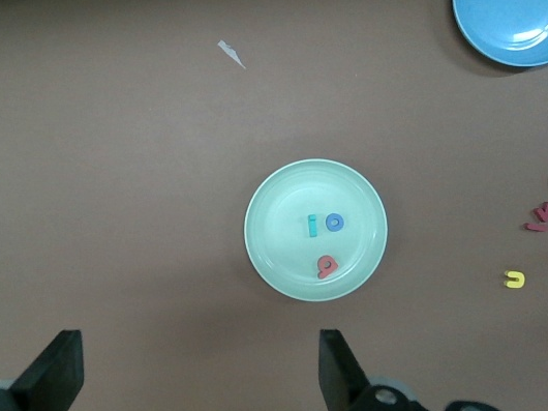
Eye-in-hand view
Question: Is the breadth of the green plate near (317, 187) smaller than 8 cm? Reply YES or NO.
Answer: NO

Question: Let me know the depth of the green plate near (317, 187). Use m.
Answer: Close to 0.569 m.

